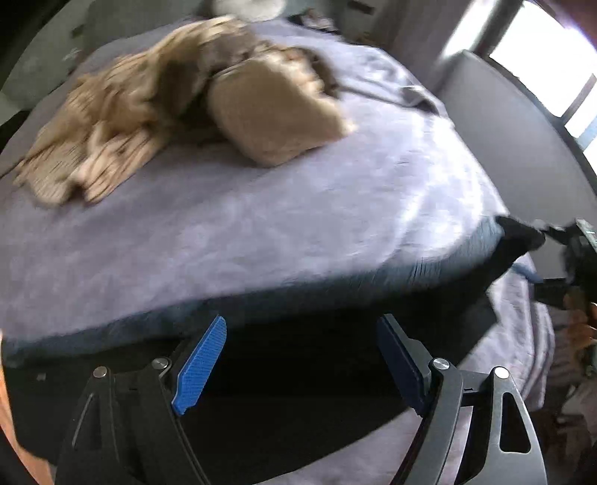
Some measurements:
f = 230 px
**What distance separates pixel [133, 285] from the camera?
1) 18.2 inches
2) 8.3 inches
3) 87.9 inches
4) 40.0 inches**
2)

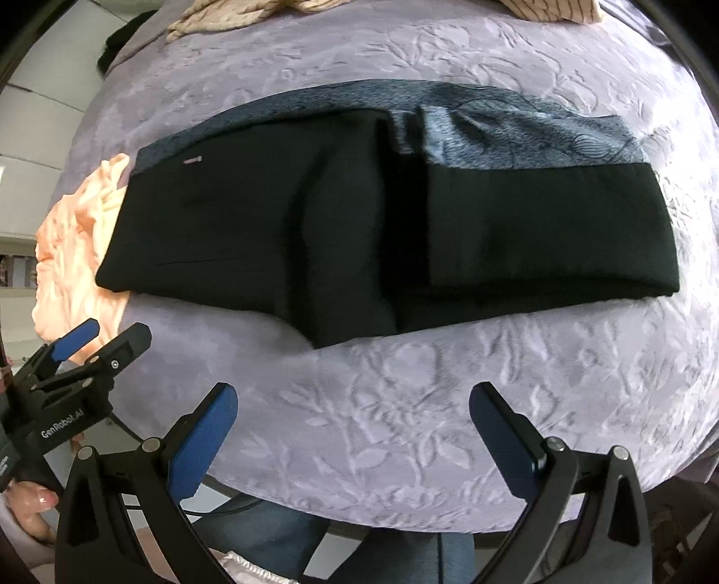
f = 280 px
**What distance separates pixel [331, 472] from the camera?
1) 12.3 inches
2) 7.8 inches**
2)

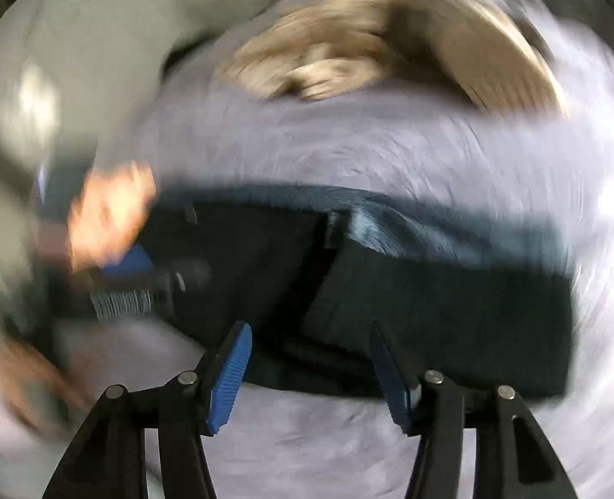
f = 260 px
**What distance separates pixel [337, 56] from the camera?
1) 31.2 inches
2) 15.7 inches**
2)

